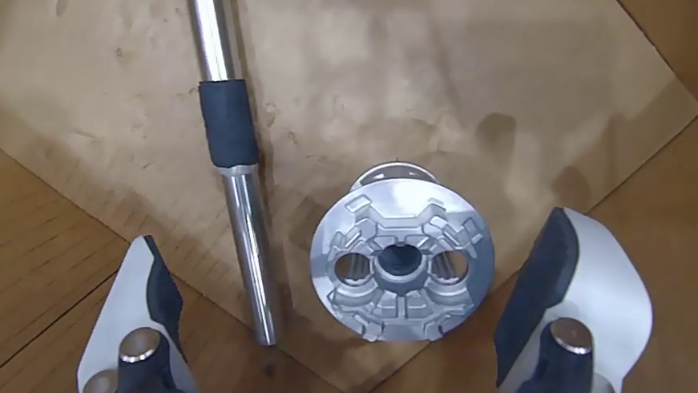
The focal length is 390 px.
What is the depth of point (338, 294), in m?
0.141
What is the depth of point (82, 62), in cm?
16.6
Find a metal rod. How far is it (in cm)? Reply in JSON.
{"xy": [215, 38], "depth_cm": 14.7}
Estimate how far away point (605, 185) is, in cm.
17.5
